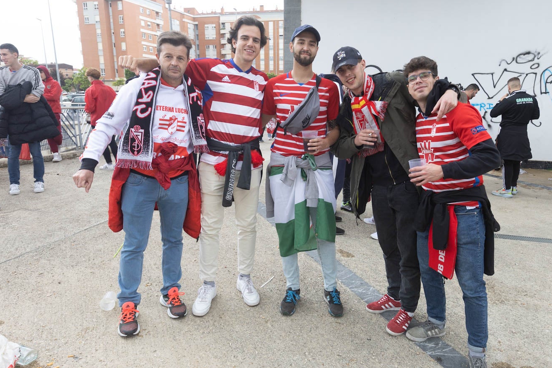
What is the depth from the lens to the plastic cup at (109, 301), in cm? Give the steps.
Edge pixels: (108, 291), (108, 311)
True size parallel to the image plane ≈ 14.5 cm
Size in pixels = 311 − 291 = 20 px
Focal length ≈ 370 px
Depth = focal length × true size ÷ size in pixels = 370 × 14.5 ÷ 20 = 268.2 cm
